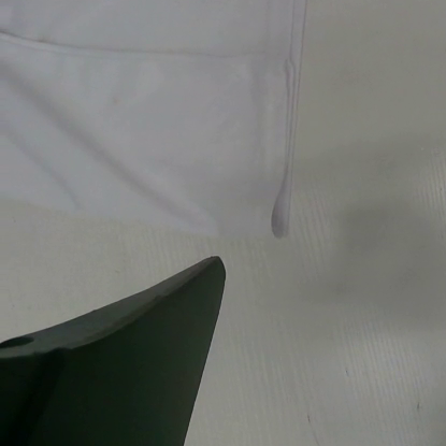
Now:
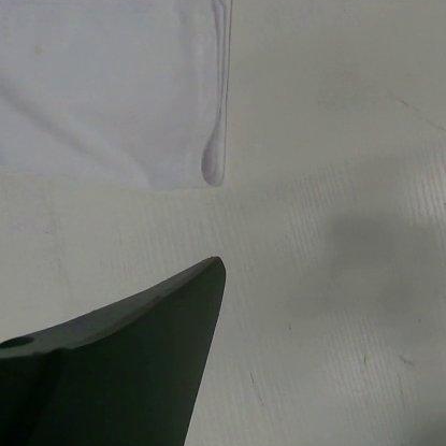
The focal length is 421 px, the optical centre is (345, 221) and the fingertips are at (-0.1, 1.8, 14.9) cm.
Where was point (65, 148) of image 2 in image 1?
[137, 195]
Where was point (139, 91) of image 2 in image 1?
[210, 144]
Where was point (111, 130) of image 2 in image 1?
[182, 179]
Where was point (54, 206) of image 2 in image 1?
[125, 249]
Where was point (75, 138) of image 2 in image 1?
[148, 185]
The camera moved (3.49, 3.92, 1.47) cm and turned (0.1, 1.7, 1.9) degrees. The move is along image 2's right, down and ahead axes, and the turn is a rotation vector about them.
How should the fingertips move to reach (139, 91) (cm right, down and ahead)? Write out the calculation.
Match in image 1: (210, 144)
Lens distortion: small
Corrected for the turn = (210, 144) rotated by (-0.1, -1.7, -1.9) degrees = (194, 149)
Parallax in y = 149 - 91 = 58 px
Pixels from centre = 149 - 221 = -72 px
Depth = (focal length * move down - pixels from centre * move ahead) / parallax = (421 * 3.92 - (-72) * 1.47) / 58 = (1650.32 - (-105.84)) / 58 = 1756.16 / 58 = 30.3 cm
Right of the camera: about -15.0 cm
Down from the camera: about -9.4 cm
Offset = (right, down, depth) - fingertips = (-15.0, -9.4, 30.3) - (-0.1, 1.8, 14.9) = (-14.9, -11.2, 15.4) cm
Between the fingers? no
